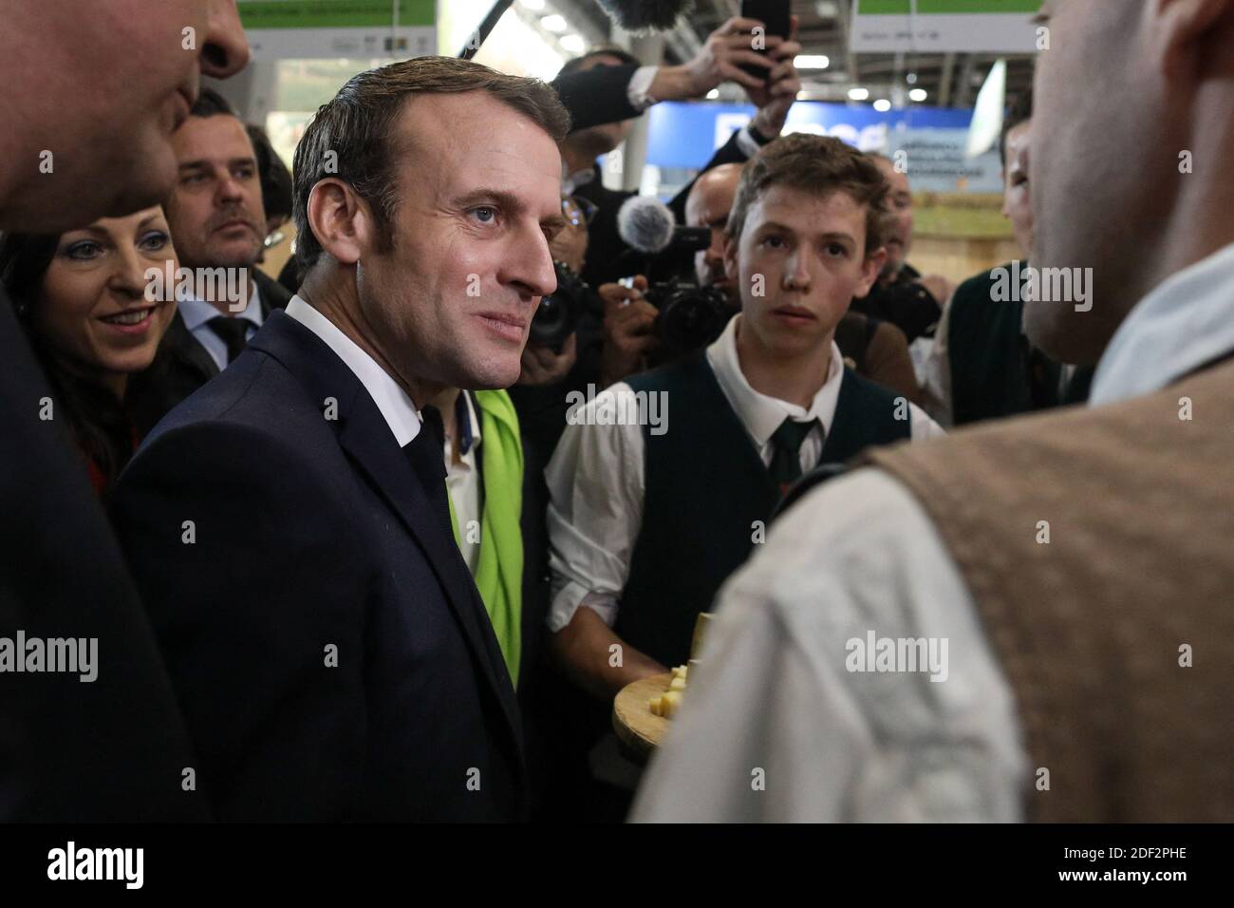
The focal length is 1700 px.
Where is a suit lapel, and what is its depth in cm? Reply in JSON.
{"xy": [394, 485], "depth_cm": 151.7}
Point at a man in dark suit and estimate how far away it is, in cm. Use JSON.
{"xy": [354, 471], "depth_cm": 150.7}
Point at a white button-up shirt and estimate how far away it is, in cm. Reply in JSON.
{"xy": [620, 479], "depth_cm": 204.6}
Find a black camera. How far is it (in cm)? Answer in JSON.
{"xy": [560, 311], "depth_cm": 206.3}
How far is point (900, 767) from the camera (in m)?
0.970
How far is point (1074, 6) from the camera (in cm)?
114.4
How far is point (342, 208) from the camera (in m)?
1.646
